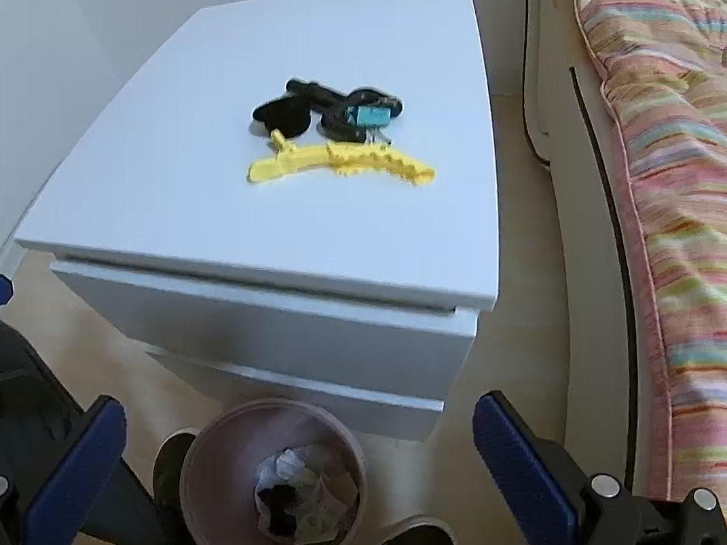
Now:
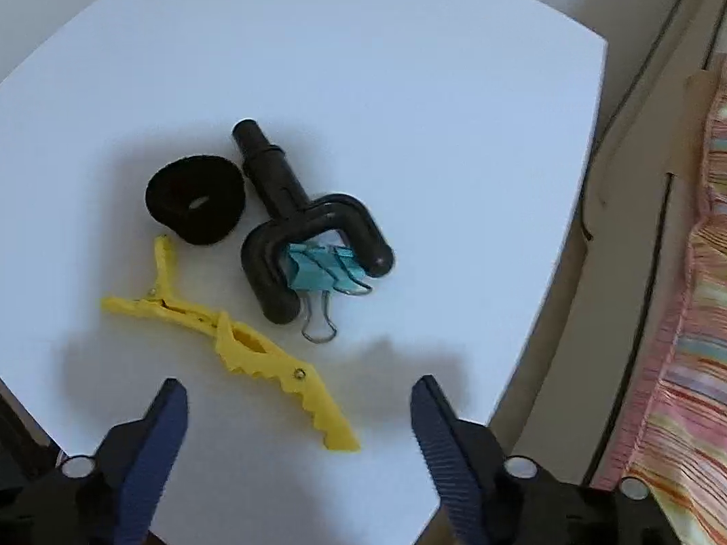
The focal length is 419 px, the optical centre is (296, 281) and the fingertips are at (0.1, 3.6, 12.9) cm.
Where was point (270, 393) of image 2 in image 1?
[369, 171]
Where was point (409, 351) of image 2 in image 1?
[431, 135]
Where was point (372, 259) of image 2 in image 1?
[391, 106]
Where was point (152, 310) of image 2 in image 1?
[286, 159]
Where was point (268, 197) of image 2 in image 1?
[322, 101]
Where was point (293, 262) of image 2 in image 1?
[353, 114]
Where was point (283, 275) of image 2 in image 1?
[351, 121]
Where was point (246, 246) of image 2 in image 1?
[323, 121]
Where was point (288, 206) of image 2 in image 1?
[336, 100]
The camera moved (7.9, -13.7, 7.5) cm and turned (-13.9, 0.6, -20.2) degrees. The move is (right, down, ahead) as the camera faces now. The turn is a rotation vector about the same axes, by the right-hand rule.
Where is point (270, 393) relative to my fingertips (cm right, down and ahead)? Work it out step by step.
Same point in image 1: (369, 171)
Lens distortion: small
Without the rotation = (369, 171) rotated by (13.9, -0.6, 20.2) degrees = (426, 91)
Parallax in y = 91 - 393 = -302 px
Pixels from centre = 91 - 281 = -190 px
Depth = (focal length * move down - pixels from centre * move ahead) / parallax = (419 * (-13.7) - (-190) * 7.5) / (-302) = (-5740.3 - (-1425)) / (-302) = -4315.3 / (-302) = 14.3 cm
Right of the camera = (x - centre x) * depth / focal length = (270 - 296) * 14.3 / 419 = -0.9 cm
Down from the camera = (y - centre y) * depth / focal length = (393 - 281) * 14.3 / 419 = 3.8 cm
Offset = (right, down, depth) - fingertips = (-0.9, 3.8, 14.3) - (0.1, 3.6, 12.9) = (-1.0, 0.2, 1.4) cm
Between the fingers? maybe
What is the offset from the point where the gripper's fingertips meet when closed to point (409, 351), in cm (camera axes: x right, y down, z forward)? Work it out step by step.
Same point in image 1: (431, 135)
Lens distortion: large, but it has little effect on this depth
Without the rotation = (431, 135) rotated by (13.9, -0.6, 20.2) degrees = (506, 76)
Parallax in y = 76 - 351 = -275 px
Pixels from centre = 76 - 281 = -205 px
Depth = (focal length * move down - pixels from centre * move ahead) / parallax = (419 * (-13.7) - (-205) * 7.5) / (-275) = (-5740.3 - (-1537.5)) / (-275) = -4202.8 / (-275) = 15.3 cm
Right of the camera: about 4.3 cm
Down from the camera: about 2.6 cm
Offset = (right, down, depth) - fingertips = (4.3, 2.6, 15.3) - (0.1, 3.6, 12.9) = (4.2, -1.0, 2.4) cm
Between the fingers? no
